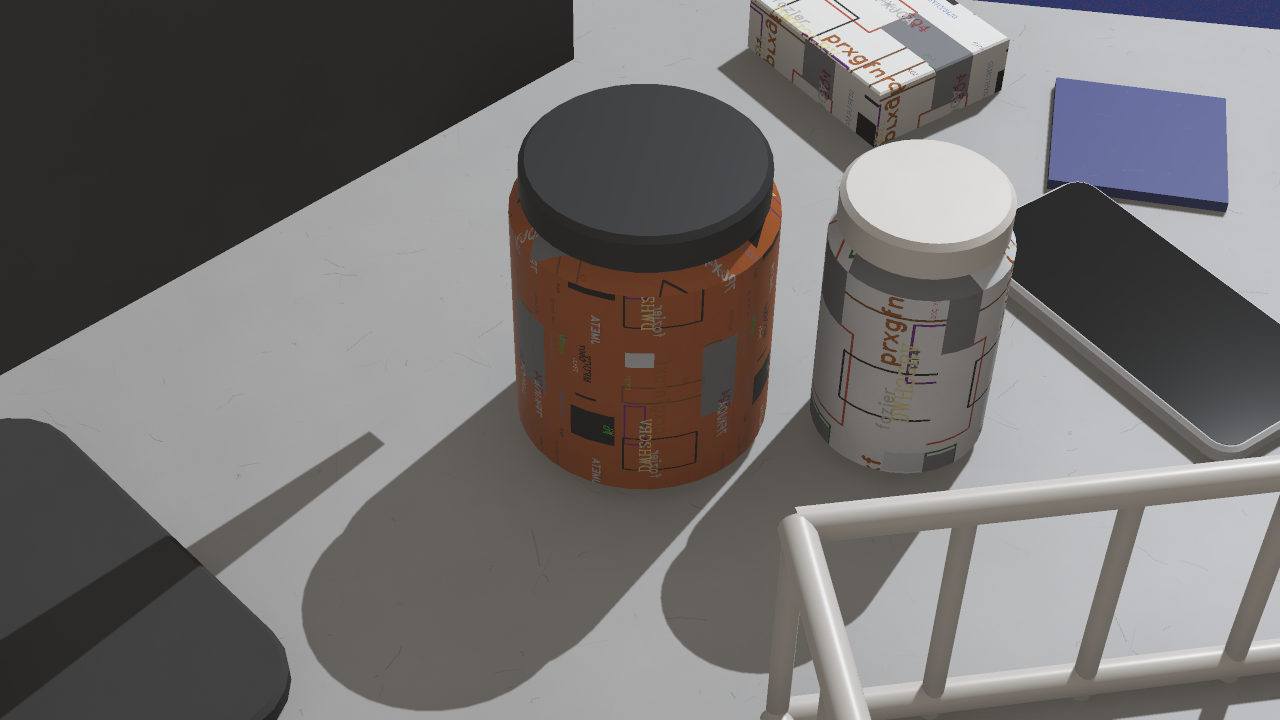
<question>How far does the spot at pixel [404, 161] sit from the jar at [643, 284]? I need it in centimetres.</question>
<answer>My estimate is 22.8 centimeters.</answer>
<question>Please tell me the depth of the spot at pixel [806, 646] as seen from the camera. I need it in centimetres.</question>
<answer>62.1 centimeters from the camera.</answer>
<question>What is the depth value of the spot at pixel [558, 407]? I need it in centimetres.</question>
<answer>Somewhere near 64.7 centimeters.</answer>
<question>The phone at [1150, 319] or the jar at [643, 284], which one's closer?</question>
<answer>Looks like the jar.</answer>
